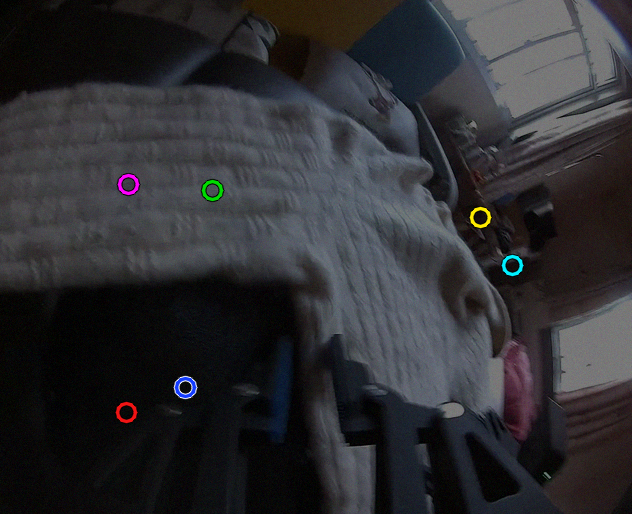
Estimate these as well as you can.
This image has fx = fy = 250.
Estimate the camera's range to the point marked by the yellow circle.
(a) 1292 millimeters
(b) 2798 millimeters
(a)
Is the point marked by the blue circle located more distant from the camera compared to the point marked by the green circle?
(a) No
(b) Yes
(a)
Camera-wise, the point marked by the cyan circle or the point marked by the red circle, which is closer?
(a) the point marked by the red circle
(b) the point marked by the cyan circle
(a)
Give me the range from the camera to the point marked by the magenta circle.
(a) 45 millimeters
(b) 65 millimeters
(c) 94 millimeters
(c)
